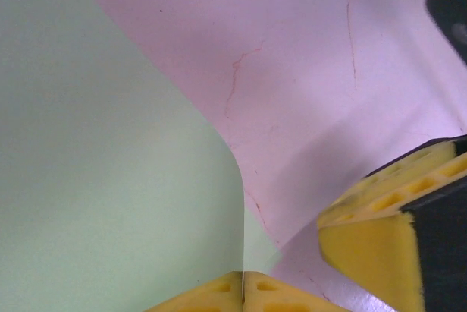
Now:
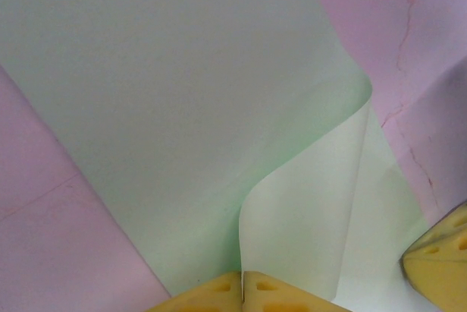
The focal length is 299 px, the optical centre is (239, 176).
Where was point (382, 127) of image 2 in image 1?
[213, 162]
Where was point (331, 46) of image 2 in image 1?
[166, 97]
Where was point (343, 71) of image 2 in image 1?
[176, 117]
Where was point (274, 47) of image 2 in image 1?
[112, 95]
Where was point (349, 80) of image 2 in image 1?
[182, 124]
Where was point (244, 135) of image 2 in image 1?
[80, 167]
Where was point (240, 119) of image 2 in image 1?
[76, 153]
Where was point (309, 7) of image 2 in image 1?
[146, 66]
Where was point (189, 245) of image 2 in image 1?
[17, 266]
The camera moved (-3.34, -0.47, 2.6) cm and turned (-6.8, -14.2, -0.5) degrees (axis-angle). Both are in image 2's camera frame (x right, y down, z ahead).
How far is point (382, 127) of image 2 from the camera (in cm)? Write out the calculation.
Match in image 1: (213, 162)
Lens distortion: small
With the camera's turn undone = (213, 162) rotated by (6.8, 14.2, 0.5) degrees = (288, 126)
Shift in x = 288 - 382 = -94 px
Pixels from centre = 288 - 239 = 49 px
Depth = (focal length * move right - pixels from centre * move ahead) / shift = (299 * (-3.34) - 49 * 2.6) / (-94) = (-998.66 - 127.4) / (-94) = -1126.06 / (-94) = 12.0 cm
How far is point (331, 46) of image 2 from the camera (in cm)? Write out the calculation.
Match in image 1: (166, 97)
Lens distortion: small
With the camera's turn undone = (166, 97) rotated by (6.8, 14.2, 0.5) degrees = (241, 60)
Shift in x = 241 - 331 = -90 px
Pixels from centre = 241 - 239 = 2 px
Depth = (focal length * move right - pixels from centre * move ahead) / shift = (299 * (-3.34) - 2 * 2.6) / (-90) = (-998.66 - 5.2) / (-90) = -1003.86 / (-90) = 11.2 cm
